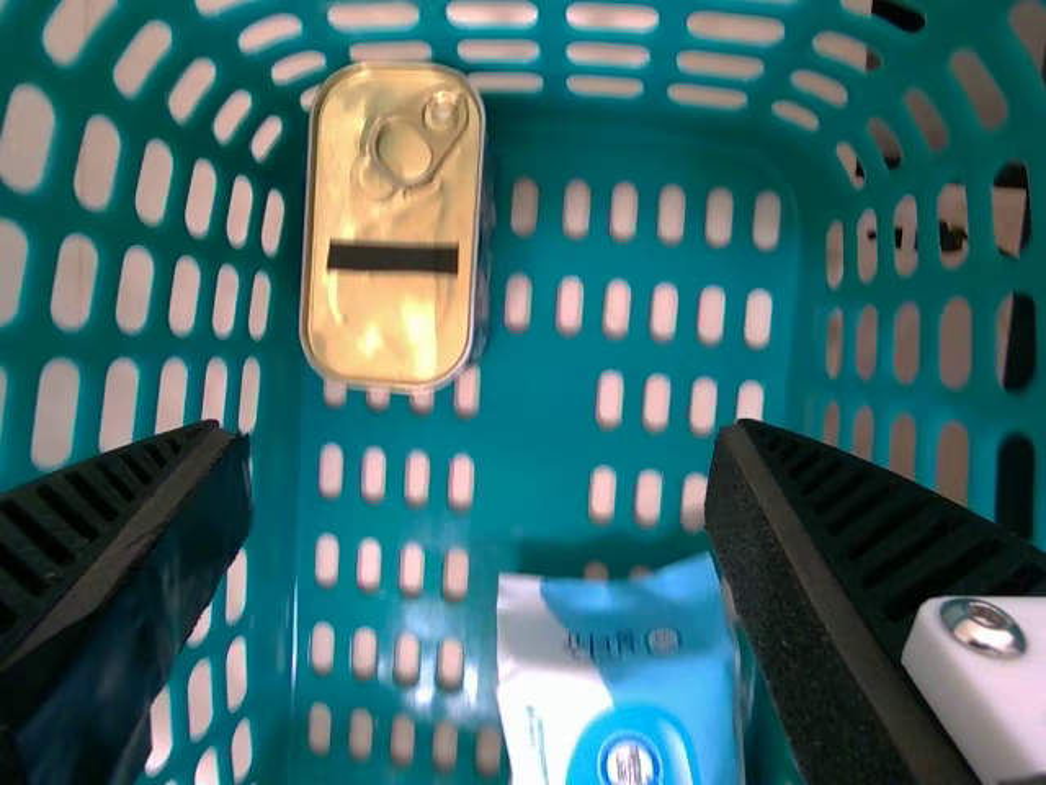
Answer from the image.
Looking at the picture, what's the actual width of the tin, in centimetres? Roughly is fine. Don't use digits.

six centimetres

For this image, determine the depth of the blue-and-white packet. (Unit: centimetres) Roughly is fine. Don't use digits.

twenty-one centimetres

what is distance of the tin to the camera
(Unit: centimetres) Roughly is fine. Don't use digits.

twenty centimetres

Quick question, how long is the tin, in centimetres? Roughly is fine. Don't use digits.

ten centimetres

